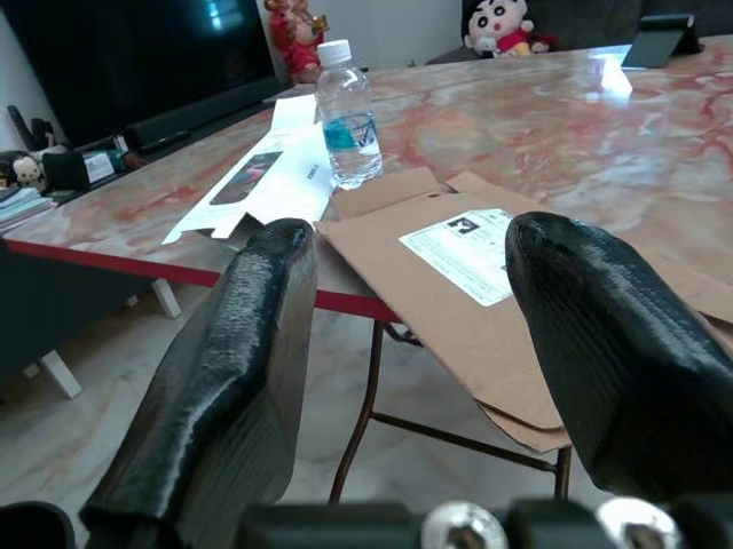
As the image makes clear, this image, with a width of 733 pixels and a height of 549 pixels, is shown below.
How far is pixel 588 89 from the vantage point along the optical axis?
655mm

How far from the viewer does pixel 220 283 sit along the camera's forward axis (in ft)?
0.223

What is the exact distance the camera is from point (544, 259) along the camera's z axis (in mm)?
77

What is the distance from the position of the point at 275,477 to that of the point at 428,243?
27.1 cm

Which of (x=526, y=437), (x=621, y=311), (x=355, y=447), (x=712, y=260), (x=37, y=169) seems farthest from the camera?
(x=37, y=169)

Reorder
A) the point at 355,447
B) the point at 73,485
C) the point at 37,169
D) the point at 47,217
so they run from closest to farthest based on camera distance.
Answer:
the point at 47,217
the point at 355,447
the point at 73,485
the point at 37,169

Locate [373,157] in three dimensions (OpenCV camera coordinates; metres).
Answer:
(0.012, -0.110, 0.468)

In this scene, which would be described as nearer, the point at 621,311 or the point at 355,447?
the point at 621,311

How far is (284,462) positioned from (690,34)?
901mm

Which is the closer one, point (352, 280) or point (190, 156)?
point (352, 280)

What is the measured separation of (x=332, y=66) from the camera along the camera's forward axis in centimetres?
42.3

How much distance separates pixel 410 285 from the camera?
28.7 centimetres

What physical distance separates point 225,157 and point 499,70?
0.537 meters

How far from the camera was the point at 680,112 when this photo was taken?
50.7 cm

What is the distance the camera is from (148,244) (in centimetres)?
46.0

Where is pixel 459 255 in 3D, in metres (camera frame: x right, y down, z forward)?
(0.064, -0.007, 0.306)

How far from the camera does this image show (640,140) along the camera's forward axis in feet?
1.497

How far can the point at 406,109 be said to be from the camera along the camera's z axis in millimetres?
733

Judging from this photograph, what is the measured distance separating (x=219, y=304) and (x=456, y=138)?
54.0 cm

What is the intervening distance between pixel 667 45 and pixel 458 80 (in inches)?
12.74

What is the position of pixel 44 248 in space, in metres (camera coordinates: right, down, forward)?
(-0.355, -0.020, 0.522)

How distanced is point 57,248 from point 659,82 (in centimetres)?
77.5
